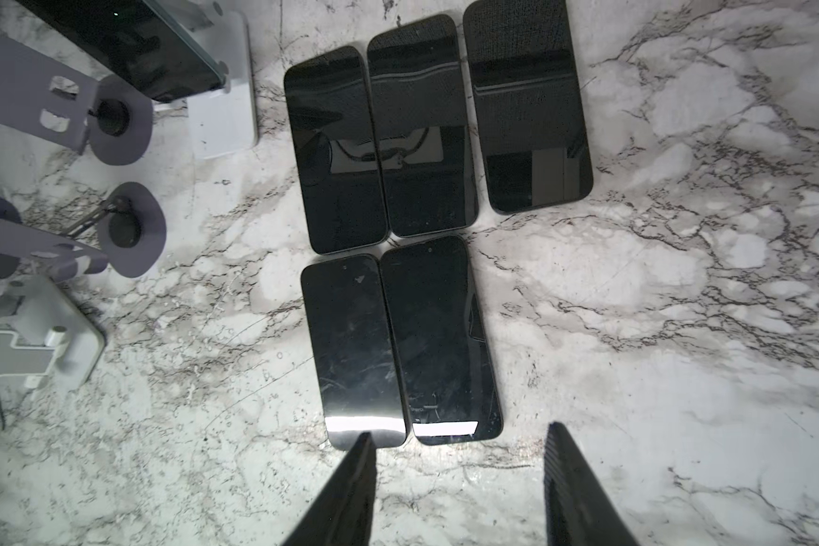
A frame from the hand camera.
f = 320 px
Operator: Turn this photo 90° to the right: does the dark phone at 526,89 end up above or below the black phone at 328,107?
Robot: below
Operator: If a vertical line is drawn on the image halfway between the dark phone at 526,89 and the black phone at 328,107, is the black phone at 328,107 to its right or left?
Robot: left
